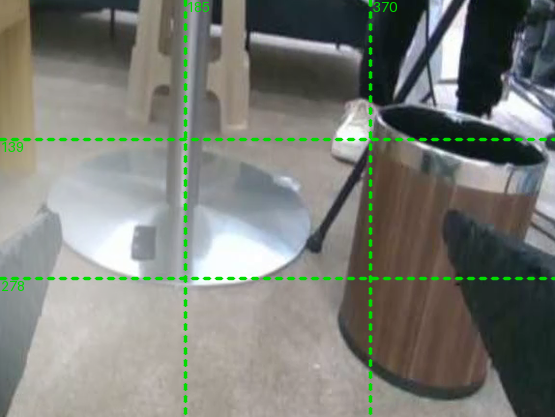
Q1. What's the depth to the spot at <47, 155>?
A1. 1.074 meters

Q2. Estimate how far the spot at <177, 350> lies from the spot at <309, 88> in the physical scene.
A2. 1.508 meters

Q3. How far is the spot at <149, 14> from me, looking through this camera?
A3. 1.346 meters

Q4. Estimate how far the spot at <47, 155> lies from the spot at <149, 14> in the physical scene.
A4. 0.461 meters

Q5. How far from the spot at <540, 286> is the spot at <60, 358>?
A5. 0.594 meters

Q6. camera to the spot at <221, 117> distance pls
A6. 1.433 meters

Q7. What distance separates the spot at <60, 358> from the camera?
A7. 0.574 meters

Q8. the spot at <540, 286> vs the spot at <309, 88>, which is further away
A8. the spot at <309, 88>

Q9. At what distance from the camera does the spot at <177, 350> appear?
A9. 0.625 meters

